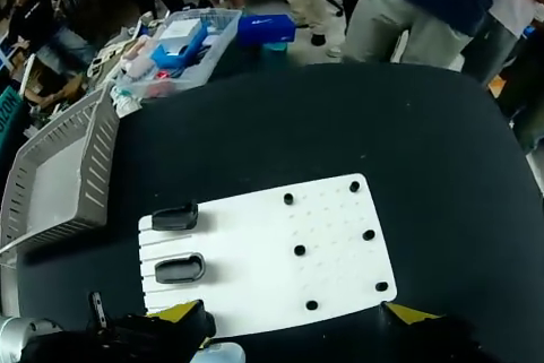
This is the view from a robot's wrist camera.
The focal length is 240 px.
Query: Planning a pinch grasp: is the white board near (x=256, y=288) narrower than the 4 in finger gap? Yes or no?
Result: No
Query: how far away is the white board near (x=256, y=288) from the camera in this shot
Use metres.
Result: Looking through the camera, the white board near (x=256, y=288) is about 0.249 m away.
